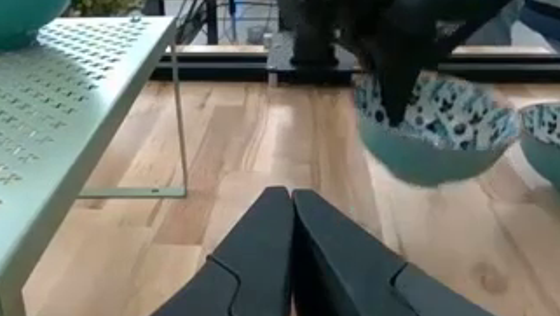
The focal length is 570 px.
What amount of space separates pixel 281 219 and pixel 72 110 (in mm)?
184

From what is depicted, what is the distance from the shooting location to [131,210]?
18.32 inches

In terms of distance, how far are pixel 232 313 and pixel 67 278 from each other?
0.359m

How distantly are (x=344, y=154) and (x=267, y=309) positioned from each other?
50.9cm

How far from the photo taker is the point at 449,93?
477 mm

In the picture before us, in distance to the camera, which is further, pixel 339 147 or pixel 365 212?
pixel 339 147

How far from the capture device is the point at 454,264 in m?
0.407

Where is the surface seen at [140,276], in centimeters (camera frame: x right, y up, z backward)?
(-9.6, -8.1, -38.8)

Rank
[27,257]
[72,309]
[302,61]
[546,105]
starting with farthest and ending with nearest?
1. [302,61]
2. [546,105]
3. [72,309]
4. [27,257]

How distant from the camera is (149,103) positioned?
0.696 metres

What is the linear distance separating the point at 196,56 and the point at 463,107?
1.525 feet

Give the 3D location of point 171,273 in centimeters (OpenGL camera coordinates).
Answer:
(-7.5, -7.9, -39.2)

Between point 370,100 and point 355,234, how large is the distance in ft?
1.231

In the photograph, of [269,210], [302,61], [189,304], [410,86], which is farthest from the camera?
[302,61]

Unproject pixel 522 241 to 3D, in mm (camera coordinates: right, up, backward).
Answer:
(178, -61, -433)

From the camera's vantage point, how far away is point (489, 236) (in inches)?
17.29

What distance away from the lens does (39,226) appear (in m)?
0.164

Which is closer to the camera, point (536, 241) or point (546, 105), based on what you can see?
point (536, 241)

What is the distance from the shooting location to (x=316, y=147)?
0.580 meters

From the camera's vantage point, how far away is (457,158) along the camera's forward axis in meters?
0.398

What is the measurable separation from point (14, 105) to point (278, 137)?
1.207ft

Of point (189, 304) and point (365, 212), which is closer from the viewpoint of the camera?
point (189, 304)

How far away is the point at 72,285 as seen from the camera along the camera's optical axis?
0.379m
